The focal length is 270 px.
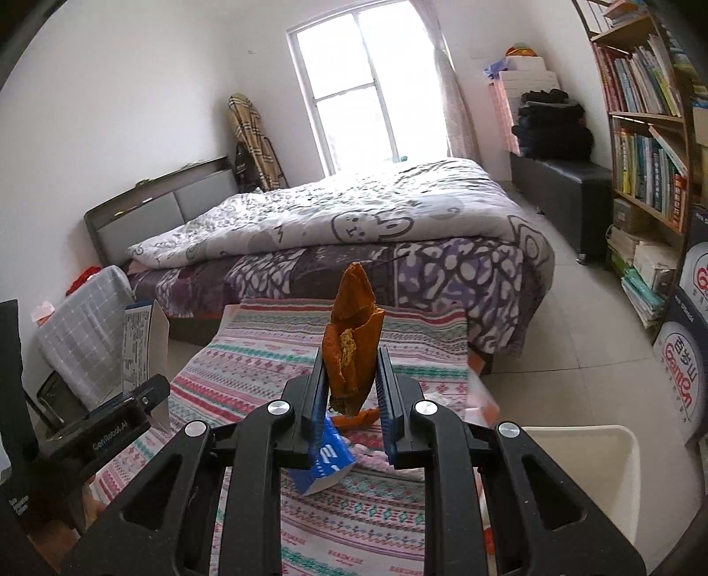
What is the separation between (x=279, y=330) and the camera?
58.9 cm

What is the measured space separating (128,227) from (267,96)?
1.987 metres

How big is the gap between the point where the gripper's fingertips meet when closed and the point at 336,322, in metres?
0.025

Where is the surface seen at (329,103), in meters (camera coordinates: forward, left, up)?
(2.275, 0.248, 1.867)

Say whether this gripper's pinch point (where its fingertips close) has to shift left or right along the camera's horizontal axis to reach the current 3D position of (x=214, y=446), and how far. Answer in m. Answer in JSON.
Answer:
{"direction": "left", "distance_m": 0.042}

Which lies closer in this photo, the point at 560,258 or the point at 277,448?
the point at 277,448

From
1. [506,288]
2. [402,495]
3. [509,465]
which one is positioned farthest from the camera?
[506,288]

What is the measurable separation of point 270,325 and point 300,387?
56.5cm

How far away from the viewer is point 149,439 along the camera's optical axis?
364 millimetres

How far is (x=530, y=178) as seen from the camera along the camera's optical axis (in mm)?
1461

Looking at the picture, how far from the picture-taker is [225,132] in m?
2.215

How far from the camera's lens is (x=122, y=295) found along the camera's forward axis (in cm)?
106.0

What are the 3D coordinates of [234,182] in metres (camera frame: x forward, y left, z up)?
(2.289, 1.149, 1.025)

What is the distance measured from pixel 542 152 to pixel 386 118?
1.527 m

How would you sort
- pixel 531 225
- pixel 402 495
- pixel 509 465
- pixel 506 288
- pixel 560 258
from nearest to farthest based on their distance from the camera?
pixel 509 465 < pixel 402 495 < pixel 506 288 < pixel 531 225 < pixel 560 258

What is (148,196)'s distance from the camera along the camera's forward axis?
153.0cm

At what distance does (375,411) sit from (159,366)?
267mm

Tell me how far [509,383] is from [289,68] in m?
3.085

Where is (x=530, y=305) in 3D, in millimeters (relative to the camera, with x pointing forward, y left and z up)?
(516, -390, -36)

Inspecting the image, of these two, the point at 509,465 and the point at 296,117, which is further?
the point at 296,117

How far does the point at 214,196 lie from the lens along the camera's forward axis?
2.070 meters

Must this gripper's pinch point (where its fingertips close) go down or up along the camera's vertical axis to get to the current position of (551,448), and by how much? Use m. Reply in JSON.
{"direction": "down", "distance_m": 0.174}

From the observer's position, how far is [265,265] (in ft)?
2.473

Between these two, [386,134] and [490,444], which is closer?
[490,444]

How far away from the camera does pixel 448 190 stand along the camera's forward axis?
2.482 feet

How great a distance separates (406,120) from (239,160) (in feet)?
5.381

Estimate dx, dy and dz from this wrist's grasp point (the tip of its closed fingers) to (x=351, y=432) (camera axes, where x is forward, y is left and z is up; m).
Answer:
(0.215, 0.006, -0.161)
